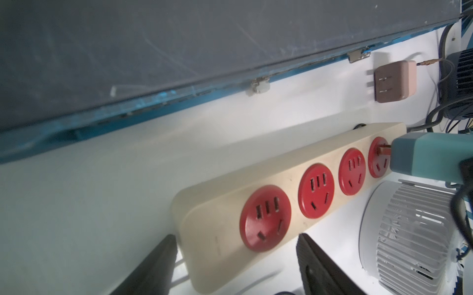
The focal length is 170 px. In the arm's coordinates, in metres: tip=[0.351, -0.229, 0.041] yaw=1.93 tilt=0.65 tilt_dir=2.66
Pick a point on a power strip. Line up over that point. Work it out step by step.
Power strip: at (217, 209)
Spot straight below the gripper: (236, 240)
Gap right in the image ≈ -0.013 m
Gap up in the image ≈ 0.021 m
Image right, in the arm's axes = (cos(yaw), sin(yaw)) = (cos(1.93), sin(1.93)) = (-0.352, 0.936)
Image up, in the arm's axes = (-sin(yaw), cos(yaw)) = (-0.936, -0.352)
Move = gap right · image right + gap up · image up = -0.013 · (-0.352, 0.936) + 0.021 · (-0.936, -0.352) = (-0.015, -0.020) m
Target = tip + move = (0.351, -0.229) + (-0.015, -0.020) = (0.336, -0.249) m
Distance to move = √((-0.015)² + (-0.020)²) = 0.025 m
Already lined up (within 0.02 m)? 0.025 ≥ 0.02, so no
